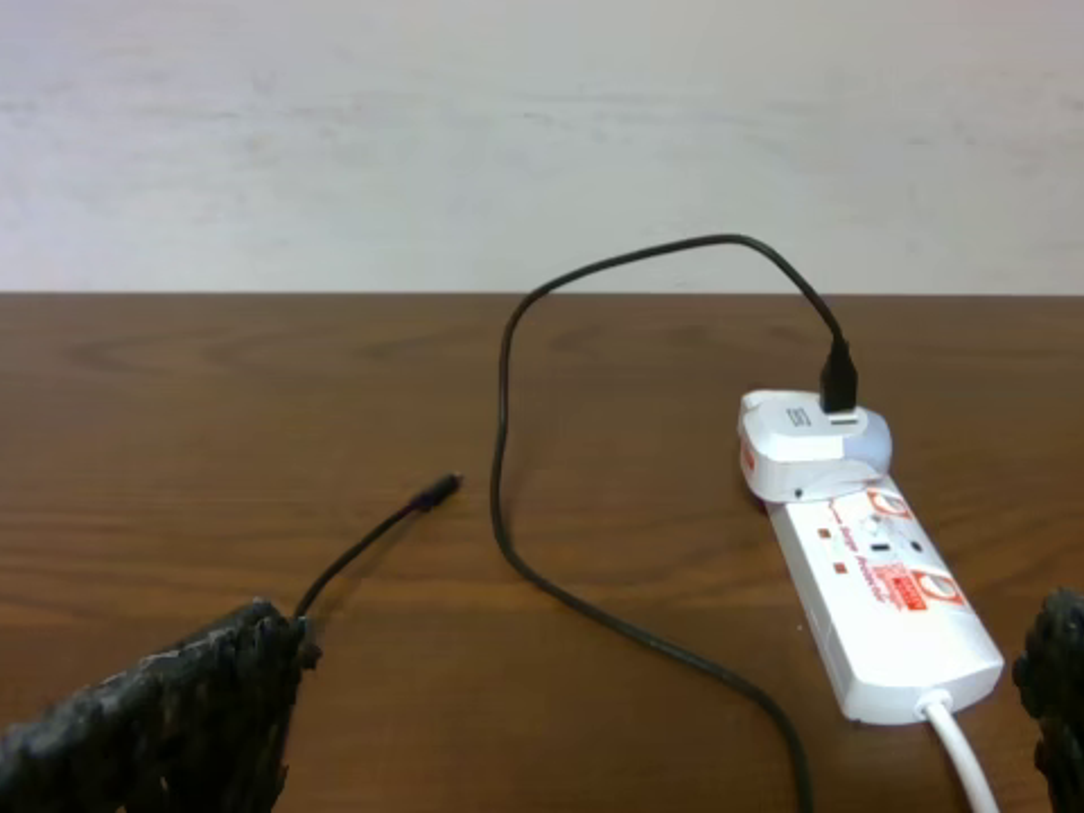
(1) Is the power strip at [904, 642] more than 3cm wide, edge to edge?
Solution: Yes.
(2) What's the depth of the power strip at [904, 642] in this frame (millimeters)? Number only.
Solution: 274
